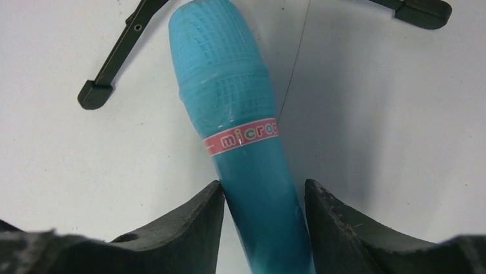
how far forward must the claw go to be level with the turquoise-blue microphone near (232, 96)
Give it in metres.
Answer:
approx. 0.015 metres
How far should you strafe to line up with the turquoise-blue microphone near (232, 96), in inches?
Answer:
left: 0.6 inches
